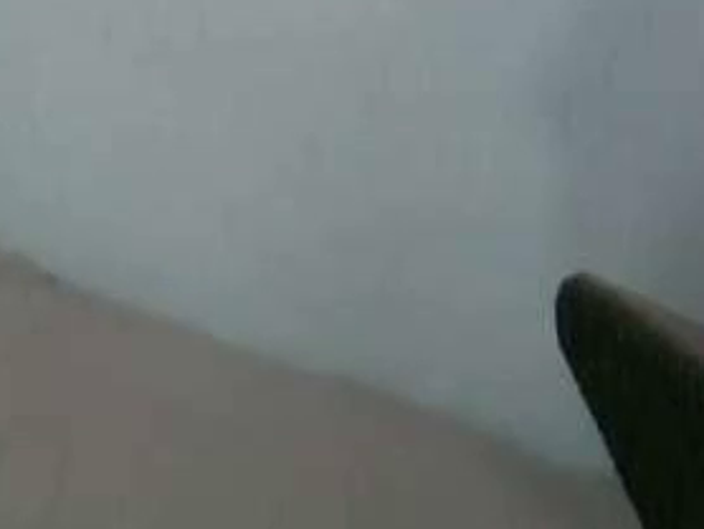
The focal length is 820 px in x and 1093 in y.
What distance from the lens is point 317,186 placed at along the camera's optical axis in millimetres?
754

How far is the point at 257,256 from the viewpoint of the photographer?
77.5 cm

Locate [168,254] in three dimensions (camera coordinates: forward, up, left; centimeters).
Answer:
(77.8, 0.8, 17.7)

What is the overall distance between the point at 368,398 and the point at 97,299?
0.830ft

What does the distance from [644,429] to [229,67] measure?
2.115ft

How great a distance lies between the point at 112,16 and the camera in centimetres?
72.0

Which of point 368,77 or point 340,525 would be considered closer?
point 340,525

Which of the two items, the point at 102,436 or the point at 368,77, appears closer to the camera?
the point at 102,436

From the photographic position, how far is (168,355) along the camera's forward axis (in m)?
0.688

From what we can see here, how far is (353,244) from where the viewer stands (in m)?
0.766

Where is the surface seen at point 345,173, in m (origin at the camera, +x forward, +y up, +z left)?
(0.749, 0.060, 0.009)

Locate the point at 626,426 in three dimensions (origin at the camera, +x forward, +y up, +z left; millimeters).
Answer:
(123, -17, -36)

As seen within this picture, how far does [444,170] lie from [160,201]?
25.8 cm

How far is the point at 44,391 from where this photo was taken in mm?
587

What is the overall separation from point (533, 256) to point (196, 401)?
31.1 cm

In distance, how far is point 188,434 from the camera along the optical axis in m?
0.603

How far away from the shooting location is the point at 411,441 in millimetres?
699

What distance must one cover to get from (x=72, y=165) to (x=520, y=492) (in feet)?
1.487

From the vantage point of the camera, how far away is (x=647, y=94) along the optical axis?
0.723 metres

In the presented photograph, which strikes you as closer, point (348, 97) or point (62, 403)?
point (62, 403)

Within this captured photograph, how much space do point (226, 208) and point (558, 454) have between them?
0.349 meters
